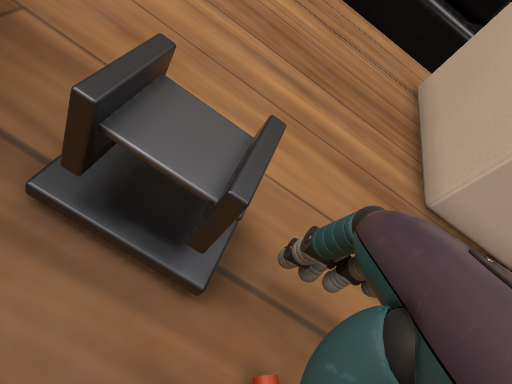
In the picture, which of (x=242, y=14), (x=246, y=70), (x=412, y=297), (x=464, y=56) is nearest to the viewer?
(x=412, y=297)

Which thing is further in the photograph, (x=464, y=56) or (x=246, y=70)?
(x=464, y=56)

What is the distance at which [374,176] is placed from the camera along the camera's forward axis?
1.366 feet

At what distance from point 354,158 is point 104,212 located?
30.5 cm

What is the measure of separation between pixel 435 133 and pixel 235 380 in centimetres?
46.4

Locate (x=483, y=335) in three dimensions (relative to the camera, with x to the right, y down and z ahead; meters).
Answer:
(0.047, 0.030, 0.070)

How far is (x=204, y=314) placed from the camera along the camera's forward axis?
217 mm

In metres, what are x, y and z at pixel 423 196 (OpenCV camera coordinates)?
(0.223, 0.006, 0.452)

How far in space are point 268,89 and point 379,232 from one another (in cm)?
31.9

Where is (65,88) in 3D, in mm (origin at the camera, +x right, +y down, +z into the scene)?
(-145, -79, 258)

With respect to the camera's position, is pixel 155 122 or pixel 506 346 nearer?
pixel 506 346

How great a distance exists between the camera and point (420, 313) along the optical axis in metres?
0.08

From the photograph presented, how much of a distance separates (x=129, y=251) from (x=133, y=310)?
0.112ft

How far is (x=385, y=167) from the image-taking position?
0.44m

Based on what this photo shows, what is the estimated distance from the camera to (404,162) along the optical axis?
47.8 centimetres

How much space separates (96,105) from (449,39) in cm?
154.8

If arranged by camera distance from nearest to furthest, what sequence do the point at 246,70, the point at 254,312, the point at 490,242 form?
the point at 254,312
the point at 246,70
the point at 490,242

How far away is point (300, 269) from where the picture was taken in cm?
21.9

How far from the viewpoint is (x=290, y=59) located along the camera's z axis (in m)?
0.47

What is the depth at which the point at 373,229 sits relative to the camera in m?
0.12

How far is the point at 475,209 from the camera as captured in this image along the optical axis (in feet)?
1.35

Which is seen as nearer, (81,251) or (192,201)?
(81,251)

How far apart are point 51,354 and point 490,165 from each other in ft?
1.40
